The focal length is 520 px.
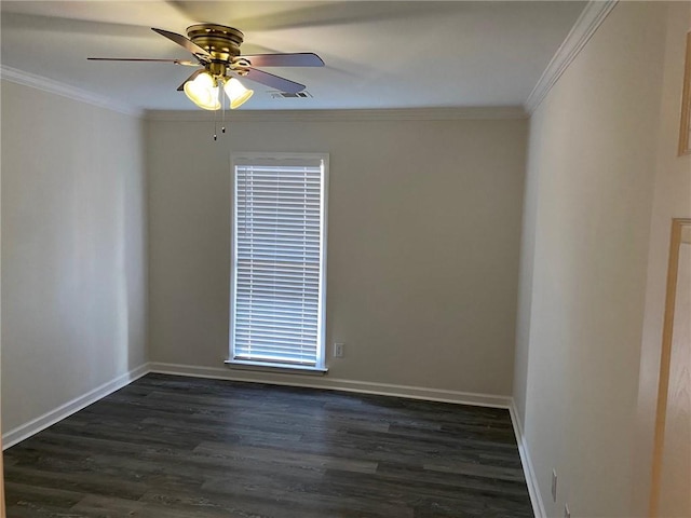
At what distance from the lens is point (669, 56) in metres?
1.00

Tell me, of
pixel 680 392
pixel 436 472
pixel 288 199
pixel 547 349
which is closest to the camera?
pixel 680 392

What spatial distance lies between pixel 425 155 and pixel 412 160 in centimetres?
11

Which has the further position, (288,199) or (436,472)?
(288,199)

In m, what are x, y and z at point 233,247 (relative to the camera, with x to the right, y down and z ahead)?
(-1.03, -0.10, 4.79)

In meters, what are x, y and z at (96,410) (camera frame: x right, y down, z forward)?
(-1.96, 1.20, 4.11)

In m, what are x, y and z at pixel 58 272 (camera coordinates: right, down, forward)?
(-2.11, 0.10, 3.83)

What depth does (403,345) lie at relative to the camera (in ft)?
15.0

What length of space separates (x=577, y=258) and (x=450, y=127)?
7.72ft

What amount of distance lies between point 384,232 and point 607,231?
2.76m

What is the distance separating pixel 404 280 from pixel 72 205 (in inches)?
106

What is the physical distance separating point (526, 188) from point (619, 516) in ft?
9.53

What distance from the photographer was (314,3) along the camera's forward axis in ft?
6.97

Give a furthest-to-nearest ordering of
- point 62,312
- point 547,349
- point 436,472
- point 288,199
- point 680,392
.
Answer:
point 288,199
point 62,312
point 436,472
point 547,349
point 680,392

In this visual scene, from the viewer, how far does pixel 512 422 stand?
4.08 metres

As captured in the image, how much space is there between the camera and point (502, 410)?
4.34 meters

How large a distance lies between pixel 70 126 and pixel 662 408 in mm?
4132

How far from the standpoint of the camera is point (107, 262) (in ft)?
14.3

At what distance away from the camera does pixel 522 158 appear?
421cm

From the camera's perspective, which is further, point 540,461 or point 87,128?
point 87,128

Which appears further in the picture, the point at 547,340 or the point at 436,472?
the point at 436,472

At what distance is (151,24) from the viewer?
7.94 feet

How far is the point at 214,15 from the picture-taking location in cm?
229
